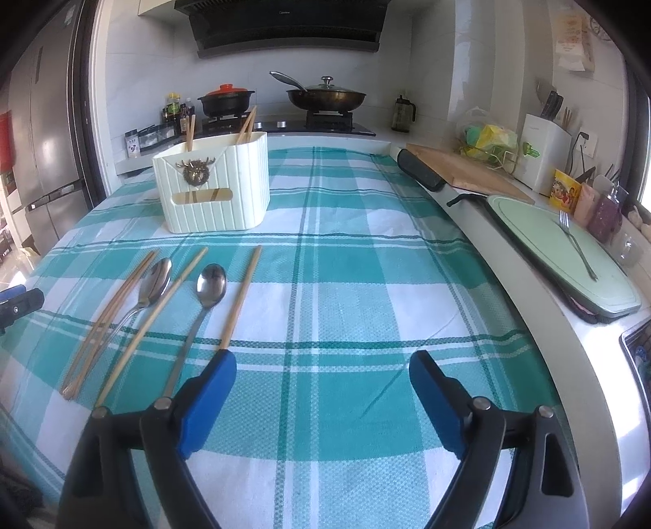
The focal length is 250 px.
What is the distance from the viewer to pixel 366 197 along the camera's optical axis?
17.20 inches

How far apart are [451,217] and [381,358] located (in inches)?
11.72

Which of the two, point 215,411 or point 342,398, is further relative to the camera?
point 342,398

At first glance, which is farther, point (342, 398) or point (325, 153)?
point (325, 153)

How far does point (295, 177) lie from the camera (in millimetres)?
513

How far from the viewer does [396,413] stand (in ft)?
0.520

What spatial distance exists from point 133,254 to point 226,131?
73.6 centimetres

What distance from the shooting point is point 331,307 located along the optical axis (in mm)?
236

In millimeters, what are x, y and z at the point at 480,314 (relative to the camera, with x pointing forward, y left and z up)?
(230, -172, -36)

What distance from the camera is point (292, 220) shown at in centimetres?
36.1

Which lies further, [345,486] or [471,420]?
[345,486]

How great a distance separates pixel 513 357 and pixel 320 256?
247 millimetres

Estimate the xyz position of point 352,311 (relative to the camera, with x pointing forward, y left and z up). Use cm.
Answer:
(23.4, -2.9, -2.8)

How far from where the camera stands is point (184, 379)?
169 millimetres

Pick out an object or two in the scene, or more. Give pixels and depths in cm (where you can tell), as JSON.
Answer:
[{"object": "wok", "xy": [326, 98], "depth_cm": 73.0}, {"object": "small spoon", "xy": [212, 285], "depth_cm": 23.1}, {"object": "wooden board", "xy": [468, 171], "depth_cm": 41.4}, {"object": "knife block", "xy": [546, 150]}, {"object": "fork", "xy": [577, 247]}, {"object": "holder", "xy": [215, 183], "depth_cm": 28.9}]

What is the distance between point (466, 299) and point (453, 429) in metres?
0.221

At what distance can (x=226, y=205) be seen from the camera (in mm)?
313

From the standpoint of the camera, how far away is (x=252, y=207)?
0.325 m
